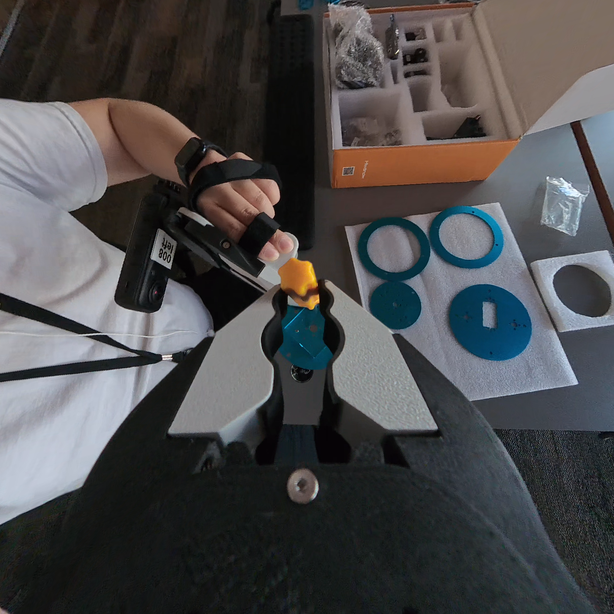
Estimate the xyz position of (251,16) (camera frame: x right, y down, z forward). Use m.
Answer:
(-0.373, -1.944, 1.724)

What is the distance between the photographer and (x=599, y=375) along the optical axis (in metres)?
0.373

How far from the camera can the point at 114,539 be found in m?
0.044

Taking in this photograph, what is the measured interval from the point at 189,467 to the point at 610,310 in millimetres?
593

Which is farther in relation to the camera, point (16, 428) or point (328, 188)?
point (328, 188)

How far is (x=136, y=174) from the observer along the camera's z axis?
1.321ft

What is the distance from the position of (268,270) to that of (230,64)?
6.810 ft

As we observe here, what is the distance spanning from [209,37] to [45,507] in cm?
268.8

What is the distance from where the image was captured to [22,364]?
0.261 m

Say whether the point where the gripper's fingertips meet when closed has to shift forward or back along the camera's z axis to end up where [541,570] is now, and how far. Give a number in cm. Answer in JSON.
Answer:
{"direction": "back", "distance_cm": 11.0}

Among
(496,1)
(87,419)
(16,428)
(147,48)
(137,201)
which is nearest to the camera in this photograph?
(16,428)

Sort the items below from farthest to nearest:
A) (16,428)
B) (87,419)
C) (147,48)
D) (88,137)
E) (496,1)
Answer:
1. (147,48)
2. (496,1)
3. (88,137)
4. (87,419)
5. (16,428)

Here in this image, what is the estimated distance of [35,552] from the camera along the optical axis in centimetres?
98.9

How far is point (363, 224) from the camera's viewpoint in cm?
45.9

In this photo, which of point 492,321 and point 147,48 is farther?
point 147,48

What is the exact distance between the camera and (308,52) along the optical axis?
56.0cm

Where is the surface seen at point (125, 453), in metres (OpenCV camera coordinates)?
(-0.042, 0.034, 0.059)

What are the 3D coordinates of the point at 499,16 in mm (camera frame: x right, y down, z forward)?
(345, -519, 461)

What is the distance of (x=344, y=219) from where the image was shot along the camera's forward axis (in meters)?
0.466

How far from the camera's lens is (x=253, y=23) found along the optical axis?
1.704m

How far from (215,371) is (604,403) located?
542 mm

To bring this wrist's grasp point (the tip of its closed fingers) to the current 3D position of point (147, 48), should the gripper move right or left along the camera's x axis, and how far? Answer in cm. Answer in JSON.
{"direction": "left", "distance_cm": 105.6}

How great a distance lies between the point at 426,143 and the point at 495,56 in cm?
23.2

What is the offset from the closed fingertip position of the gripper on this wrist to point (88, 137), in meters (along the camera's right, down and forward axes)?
(-0.283, -0.208, 0.182)

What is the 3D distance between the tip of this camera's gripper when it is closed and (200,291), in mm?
470

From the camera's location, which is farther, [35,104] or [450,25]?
[450,25]

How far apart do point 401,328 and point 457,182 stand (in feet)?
1.000
